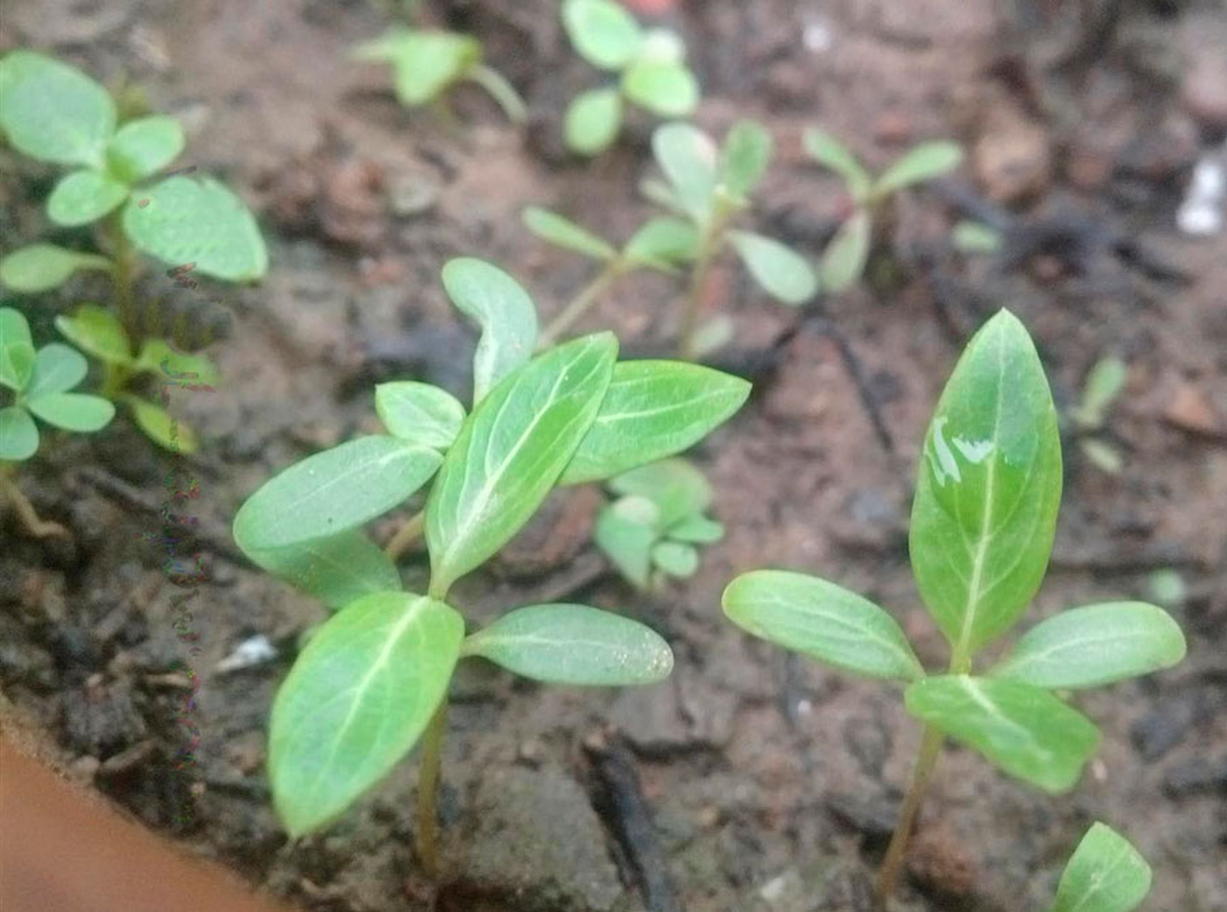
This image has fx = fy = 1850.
Query: In the real world, how wide is the broad leaf at column 986, row 488?
Result: 0.009 metres
Query: How long is the small leaf at column 513, row 453 from one end to the other?
Result: 0.019 metres
Query: How wide do my fingers need to spread to hold the small leaf at column 513, row 453?
Result: 0.007 metres
Query: Could you tell me how long the broad leaf at column 986, row 488 is in the real world?
Result: 0.022 metres
Query: Hey, how wide's the tiny sprout at column 464, row 526?
Result: 0.036 metres
Query: how far between the small leaf at column 513, row 453 and the broad leaf at column 986, row 488
Result: 0.030 metres
